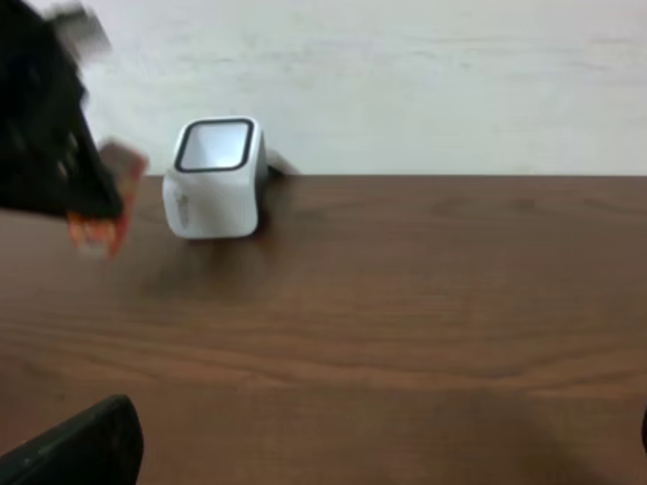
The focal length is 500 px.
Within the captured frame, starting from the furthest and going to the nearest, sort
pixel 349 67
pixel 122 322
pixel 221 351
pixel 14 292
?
pixel 349 67, pixel 14 292, pixel 122 322, pixel 221 351

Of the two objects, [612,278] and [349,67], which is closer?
[612,278]

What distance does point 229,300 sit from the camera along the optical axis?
419 mm

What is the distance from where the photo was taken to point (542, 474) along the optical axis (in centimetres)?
25.0

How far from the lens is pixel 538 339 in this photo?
33.7cm

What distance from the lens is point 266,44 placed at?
55.7 centimetres

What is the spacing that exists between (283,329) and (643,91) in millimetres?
453

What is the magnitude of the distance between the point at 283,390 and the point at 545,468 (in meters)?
0.163

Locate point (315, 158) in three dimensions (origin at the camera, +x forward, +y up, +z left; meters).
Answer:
(0.616, 0.102, 0.007)

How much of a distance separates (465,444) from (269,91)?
445 mm

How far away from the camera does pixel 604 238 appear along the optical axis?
0.440m

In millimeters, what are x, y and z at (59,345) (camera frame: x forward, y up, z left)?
(392, -76, 194)

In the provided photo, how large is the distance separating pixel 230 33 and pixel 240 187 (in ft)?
0.638

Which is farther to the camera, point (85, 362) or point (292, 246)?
point (292, 246)

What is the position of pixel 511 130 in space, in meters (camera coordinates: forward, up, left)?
(0.551, 0.128, -0.215)

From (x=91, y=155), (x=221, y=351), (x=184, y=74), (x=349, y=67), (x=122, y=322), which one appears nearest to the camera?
(x=91, y=155)

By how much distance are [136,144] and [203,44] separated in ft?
0.529

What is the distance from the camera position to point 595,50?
49.3cm

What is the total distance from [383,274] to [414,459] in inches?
7.28

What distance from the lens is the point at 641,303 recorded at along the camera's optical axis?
0.357 m

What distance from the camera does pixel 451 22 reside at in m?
0.507

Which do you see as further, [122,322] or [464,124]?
[464,124]

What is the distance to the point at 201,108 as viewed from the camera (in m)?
0.611
